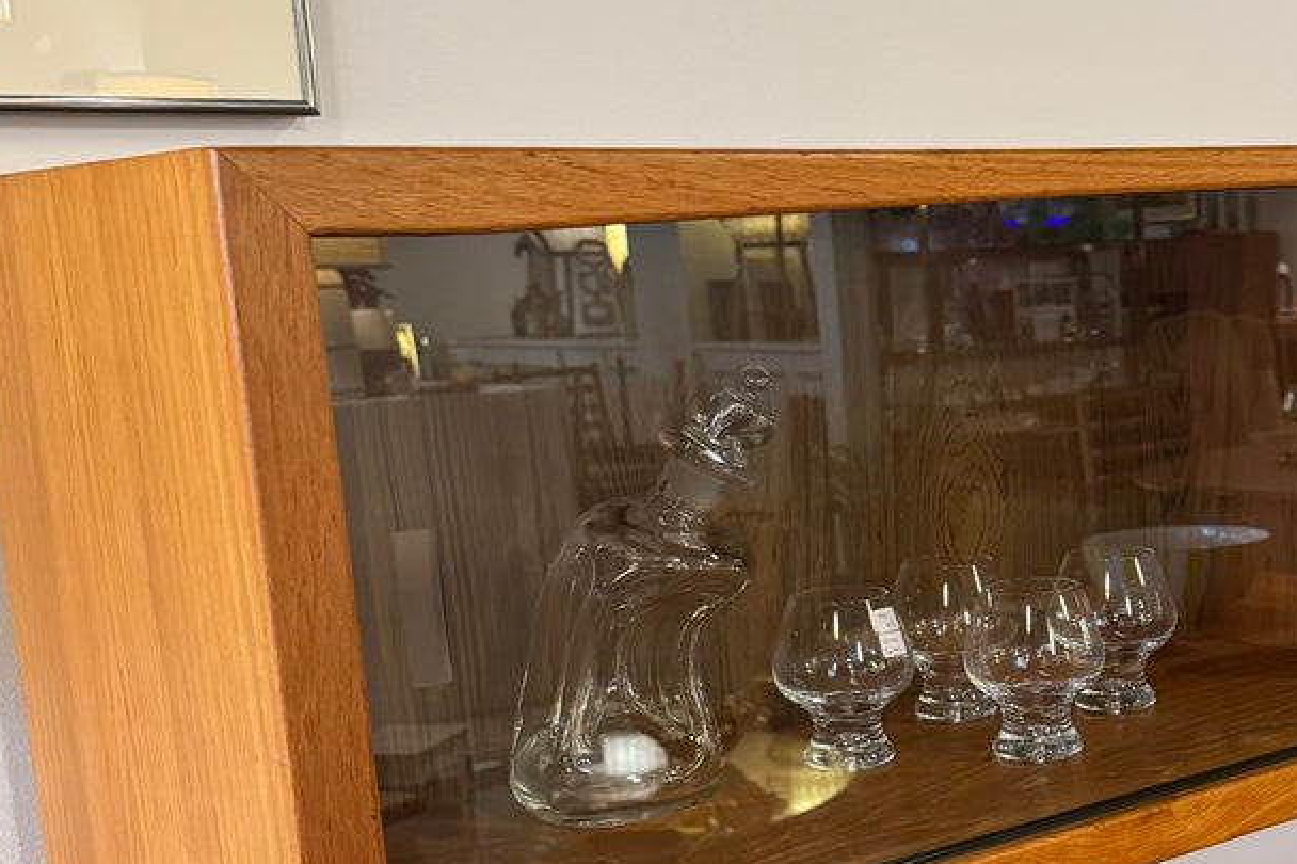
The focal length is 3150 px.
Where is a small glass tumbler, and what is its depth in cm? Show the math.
Location: (1035, 666)
Edge pixels: (1035, 581), (1035, 764)
Apparent size = 764 − 581 = 183 px
Real size ≈ 9.7 cm
Depth = focal length × real size / apparent size = 3150 × 9.7 / 183 = 167.0 cm
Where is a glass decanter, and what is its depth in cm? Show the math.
Location: (638, 630)
Edge pixels: (570, 822), (749, 370)
Apparent size = √((749 − 570)² + (822 − 370)²) = 486 px
Real size ≈ 23.2 cm
Depth = focal length × real size / apparent size = 3150 × 23.2 / 486 = 150.4 cm
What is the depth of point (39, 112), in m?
1.509
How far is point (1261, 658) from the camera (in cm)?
175.1
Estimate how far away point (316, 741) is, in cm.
131.3
